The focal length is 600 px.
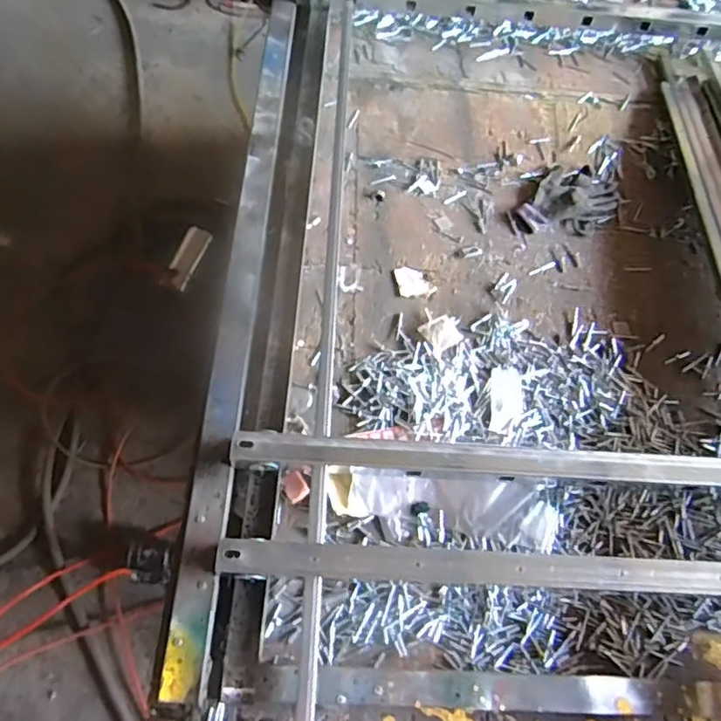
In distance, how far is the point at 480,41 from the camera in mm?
1378

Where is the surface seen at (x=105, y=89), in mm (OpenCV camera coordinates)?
(-938, -996, 2214)

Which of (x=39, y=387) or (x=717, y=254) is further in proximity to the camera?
(x=39, y=387)

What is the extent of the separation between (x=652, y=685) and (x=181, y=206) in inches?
69.23

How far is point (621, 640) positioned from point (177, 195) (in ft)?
5.74

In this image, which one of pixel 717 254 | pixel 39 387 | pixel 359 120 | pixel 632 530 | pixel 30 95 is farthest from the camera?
pixel 30 95

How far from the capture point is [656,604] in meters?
0.82

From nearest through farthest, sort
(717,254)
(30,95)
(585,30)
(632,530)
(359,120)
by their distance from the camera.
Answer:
(632,530) → (717,254) → (359,120) → (585,30) → (30,95)

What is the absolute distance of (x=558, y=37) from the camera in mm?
1394

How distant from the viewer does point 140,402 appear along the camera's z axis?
1.61 m

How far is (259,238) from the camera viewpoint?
3.232ft

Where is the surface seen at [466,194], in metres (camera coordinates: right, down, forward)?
(0.203, -0.318, 1.153)

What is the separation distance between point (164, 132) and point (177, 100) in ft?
0.52

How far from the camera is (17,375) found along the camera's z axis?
63.01 inches

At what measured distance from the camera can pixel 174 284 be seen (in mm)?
1774

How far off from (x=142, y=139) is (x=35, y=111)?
1.370ft

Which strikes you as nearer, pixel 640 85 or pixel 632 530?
pixel 632 530

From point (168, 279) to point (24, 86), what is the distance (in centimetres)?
109.3

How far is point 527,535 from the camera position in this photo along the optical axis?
838 mm

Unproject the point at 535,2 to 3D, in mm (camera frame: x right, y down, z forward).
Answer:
(414, -847, 1424)

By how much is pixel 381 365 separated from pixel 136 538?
800 mm

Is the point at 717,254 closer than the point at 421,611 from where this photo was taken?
No

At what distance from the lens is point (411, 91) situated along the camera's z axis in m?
1.27
